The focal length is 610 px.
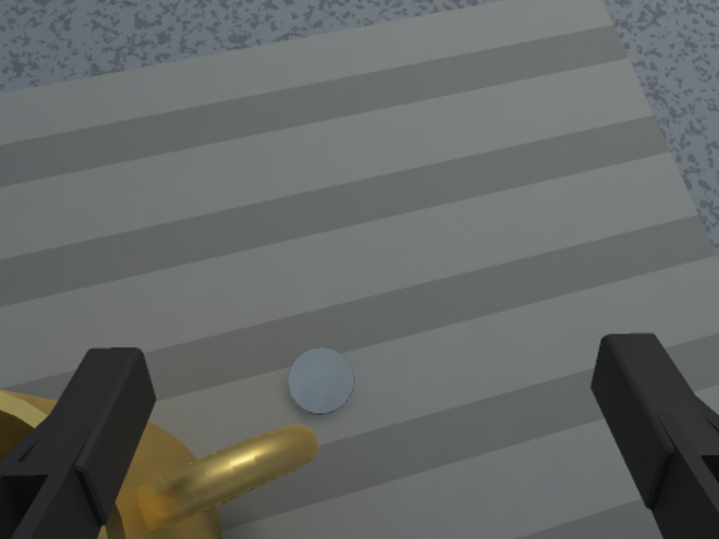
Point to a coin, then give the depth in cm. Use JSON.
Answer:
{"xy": [321, 381], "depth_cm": 20.4}

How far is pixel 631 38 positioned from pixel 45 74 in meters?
0.236

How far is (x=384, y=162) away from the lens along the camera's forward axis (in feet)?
0.757

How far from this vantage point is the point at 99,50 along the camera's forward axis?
24.1 centimetres

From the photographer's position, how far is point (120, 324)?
209 millimetres

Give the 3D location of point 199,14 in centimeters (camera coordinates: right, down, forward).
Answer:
(-6.4, -10.3, 24.7)

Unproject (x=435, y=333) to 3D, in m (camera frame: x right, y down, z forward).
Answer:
(0.027, 0.022, 0.212)

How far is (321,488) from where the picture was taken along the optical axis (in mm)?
196

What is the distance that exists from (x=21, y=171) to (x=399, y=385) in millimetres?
156

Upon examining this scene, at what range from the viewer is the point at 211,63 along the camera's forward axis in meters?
0.240

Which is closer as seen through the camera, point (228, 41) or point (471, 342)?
point (471, 342)

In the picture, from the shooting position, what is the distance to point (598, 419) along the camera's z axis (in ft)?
0.674

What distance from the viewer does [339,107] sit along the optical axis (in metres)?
0.237

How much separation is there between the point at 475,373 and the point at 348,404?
0.045m

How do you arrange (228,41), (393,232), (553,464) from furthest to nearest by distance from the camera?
(228,41)
(393,232)
(553,464)

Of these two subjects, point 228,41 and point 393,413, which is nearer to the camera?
point 393,413

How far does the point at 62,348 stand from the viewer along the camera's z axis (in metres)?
0.206

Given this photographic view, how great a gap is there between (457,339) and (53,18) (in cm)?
20.1
